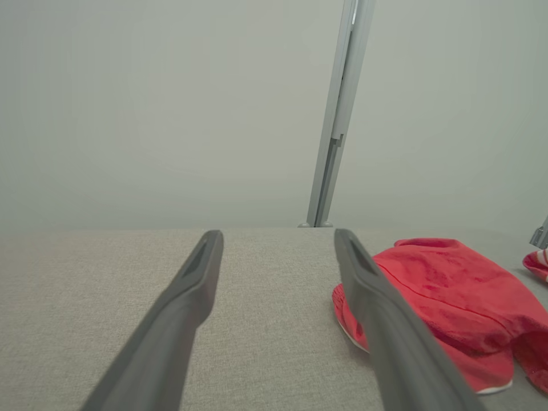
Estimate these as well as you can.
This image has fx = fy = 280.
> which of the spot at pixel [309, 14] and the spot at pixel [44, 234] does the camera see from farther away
the spot at pixel [309, 14]
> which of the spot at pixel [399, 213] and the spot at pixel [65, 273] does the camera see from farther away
the spot at pixel [399, 213]
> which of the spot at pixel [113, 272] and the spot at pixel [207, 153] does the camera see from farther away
the spot at pixel [207, 153]
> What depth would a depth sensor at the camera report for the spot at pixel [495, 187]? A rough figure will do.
approximately 37 inches
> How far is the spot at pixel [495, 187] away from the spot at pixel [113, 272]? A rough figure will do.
approximately 45 inches
